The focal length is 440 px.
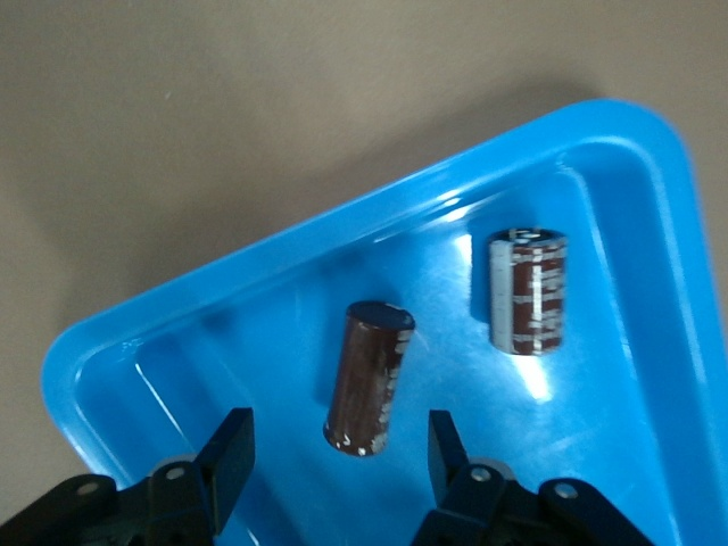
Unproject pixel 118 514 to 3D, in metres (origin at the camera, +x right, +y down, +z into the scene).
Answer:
(-0.060, 0.057, 0.105)

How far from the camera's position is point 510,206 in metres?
0.183

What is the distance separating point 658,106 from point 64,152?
0.240 meters

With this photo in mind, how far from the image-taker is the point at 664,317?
0.180m

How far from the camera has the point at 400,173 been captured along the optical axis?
182 millimetres

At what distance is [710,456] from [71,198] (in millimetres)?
297

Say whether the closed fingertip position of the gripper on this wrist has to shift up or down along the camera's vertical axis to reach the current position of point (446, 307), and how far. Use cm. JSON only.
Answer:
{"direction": "up", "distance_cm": 4.9}

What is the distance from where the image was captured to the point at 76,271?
192 millimetres

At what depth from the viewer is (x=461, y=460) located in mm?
121

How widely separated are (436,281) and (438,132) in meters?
0.062

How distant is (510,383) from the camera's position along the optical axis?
21.0 cm

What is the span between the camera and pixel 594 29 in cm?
16.6

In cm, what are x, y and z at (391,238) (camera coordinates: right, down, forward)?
(1.0, -1.7, 18.7)

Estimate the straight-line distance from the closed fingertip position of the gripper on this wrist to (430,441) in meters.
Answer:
0.036

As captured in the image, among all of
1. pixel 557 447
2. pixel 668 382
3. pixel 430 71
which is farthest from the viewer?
pixel 557 447

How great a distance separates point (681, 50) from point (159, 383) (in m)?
0.261

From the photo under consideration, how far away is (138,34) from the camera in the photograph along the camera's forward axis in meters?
0.164

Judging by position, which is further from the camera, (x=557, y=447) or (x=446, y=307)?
(x=557, y=447)

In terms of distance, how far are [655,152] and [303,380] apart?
6.62 inches

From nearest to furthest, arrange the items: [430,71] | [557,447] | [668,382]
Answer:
[430,71] → [668,382] → [557,447]

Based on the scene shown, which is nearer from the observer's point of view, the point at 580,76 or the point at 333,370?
the point at 580,76

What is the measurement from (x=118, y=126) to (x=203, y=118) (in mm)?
34

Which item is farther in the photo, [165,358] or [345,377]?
[165,358]

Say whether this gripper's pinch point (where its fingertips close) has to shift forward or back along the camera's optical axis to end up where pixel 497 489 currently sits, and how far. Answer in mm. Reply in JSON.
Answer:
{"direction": "back", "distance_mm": 57}

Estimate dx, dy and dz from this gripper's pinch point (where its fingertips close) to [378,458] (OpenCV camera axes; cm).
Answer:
(1.6, 2.9, 5.8)

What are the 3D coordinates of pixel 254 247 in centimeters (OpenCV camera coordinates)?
(-4.0, -1.1, 15.7)

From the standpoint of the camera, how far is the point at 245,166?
18.0cm
